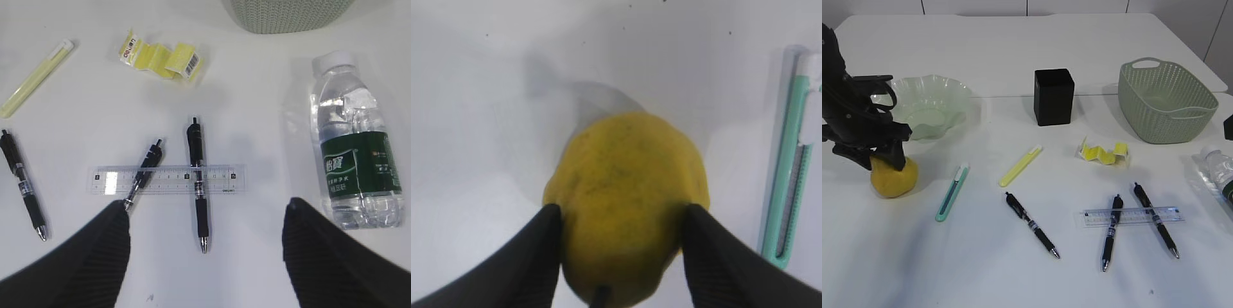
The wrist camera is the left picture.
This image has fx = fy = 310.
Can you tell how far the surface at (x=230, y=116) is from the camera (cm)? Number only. 36.5
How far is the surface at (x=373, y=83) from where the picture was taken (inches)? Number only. 14.1
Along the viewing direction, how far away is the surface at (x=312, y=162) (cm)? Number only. 34.1
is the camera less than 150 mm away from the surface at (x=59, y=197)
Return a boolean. false
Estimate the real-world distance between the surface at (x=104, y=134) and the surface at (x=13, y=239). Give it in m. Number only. 0.152
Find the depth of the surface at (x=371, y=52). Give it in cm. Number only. 36.8
